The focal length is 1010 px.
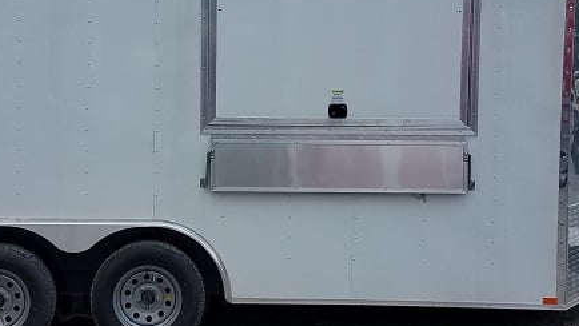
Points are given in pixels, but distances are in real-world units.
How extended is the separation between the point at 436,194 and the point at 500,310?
1595mm

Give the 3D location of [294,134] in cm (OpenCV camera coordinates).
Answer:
(3, -19, 649)

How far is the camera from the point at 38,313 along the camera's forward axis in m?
6.48

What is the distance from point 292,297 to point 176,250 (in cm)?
82

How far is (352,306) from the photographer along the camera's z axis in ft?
24.2

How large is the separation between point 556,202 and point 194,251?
2.38 meters

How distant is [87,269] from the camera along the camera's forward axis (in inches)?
260

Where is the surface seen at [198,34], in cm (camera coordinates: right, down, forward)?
(-59, -83, 644)

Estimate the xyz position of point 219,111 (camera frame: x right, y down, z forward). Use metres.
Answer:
(-0.45, -0.33, 6.46)

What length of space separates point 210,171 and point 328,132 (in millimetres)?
805

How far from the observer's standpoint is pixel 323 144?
649cm

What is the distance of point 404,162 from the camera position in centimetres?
653

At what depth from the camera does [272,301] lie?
664 centimetres

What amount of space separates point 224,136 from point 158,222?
0.70m

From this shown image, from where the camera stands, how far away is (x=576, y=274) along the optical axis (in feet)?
22.4

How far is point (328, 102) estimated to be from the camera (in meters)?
6.48

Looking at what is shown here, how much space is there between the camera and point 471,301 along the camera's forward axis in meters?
6.67
